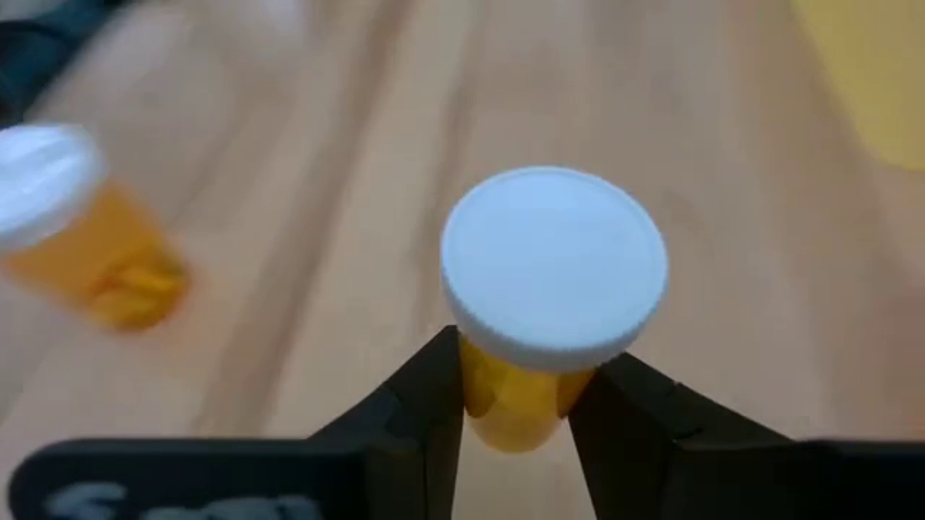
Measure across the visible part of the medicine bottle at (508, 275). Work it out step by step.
Real size: about 2.4 cm
Edge pixels: (447, 223), (605, 360)
Apparent size = sqrt((605 - 447)^2 + (360 - 223)^2) = 209 px
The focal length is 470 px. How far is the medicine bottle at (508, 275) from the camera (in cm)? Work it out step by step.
Depth = focal length * real size / apparent size = 470 * 2.4 / 209 = 5.4 cm
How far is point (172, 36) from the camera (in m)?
0.286
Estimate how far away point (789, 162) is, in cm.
21.9
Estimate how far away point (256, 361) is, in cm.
17.1
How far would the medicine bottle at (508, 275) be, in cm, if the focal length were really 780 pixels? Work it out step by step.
Depth = focal length * real size / apparent size = 780 * 2.4 / 209 = 9.0 cm
